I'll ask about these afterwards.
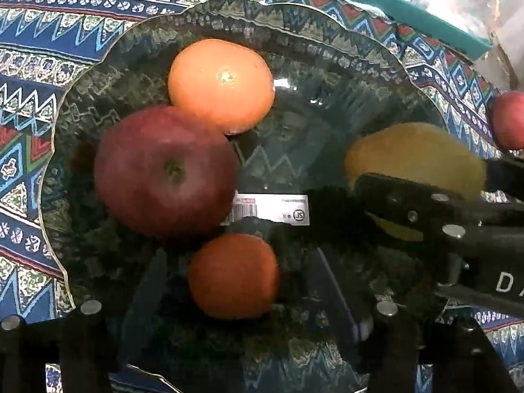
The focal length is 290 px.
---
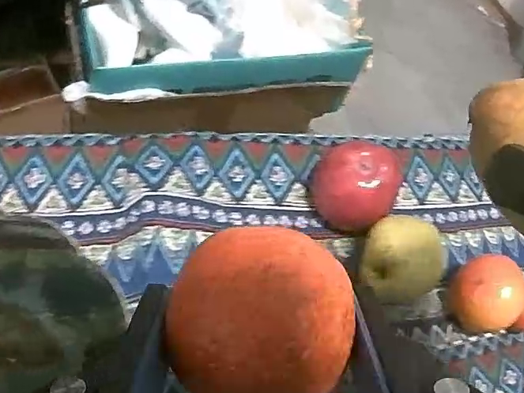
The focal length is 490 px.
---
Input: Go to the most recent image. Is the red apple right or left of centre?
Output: right
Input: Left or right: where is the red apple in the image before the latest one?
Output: left
